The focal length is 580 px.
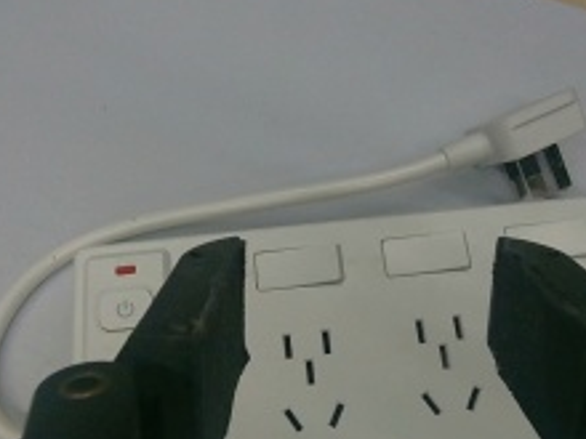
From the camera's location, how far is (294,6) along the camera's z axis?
27.0 cm

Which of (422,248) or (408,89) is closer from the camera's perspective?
(422,248)

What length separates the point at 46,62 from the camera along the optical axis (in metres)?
0.263

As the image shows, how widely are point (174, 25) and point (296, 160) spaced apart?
0.292ft

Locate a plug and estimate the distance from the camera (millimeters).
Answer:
[536,131], 204 millimeters

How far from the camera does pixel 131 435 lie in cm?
6.0

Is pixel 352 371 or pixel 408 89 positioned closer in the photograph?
pixel 352 371

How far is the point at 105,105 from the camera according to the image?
0.254m

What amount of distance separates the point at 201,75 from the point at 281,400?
5.79 inches

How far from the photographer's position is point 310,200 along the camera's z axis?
0.217m

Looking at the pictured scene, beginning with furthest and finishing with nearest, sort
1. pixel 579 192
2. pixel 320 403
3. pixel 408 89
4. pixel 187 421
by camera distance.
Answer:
pixel 408 89 > pixel 579 192 > pixel 320 403 > pixel 187 421

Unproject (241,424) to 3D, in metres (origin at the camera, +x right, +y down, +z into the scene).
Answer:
(-0.016, 0.064, 0.178)

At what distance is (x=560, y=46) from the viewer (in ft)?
0.838

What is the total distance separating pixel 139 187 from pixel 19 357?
78mm

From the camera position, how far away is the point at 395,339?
0.186 m

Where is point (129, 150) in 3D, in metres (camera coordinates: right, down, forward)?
(-0.068, -0.028, 0.245)

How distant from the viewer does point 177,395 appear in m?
0.071

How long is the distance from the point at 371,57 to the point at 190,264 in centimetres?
18.9
